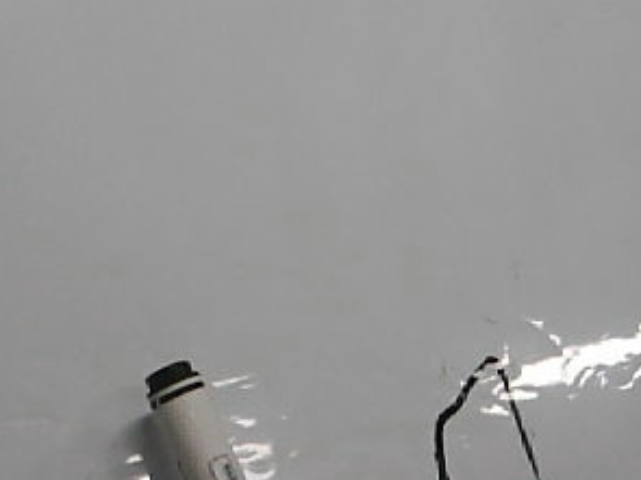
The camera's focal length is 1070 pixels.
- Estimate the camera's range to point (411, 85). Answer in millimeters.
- 377 millimeters from the camera.
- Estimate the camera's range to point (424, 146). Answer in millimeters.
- 371 millimeters from the camera.
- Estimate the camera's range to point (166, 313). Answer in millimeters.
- 321 millimeters from the camera.
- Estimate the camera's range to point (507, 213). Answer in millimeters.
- 374 millimeters from the camera.
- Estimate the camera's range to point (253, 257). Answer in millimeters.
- 336 millimeters from the camera.
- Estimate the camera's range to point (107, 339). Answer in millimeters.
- 313 millimeters from the camera.
